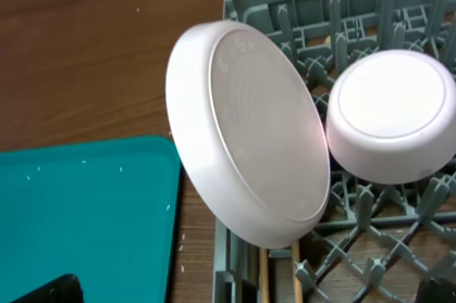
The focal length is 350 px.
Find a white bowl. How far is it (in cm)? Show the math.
Position in the image: (395, 116)
Endpoints: (377, 53), (408, 181)
Apparent size = sqrt((408 - 377)^2 + (181 - 53)^2) = 132 px
Real size ≈ 11.0 cm
Distance = focal length * real size / apparent size = 350 * 11.0 / 132 = 29.2 cm
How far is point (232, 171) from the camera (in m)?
0.209
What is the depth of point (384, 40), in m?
0.398
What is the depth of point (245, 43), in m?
0.263
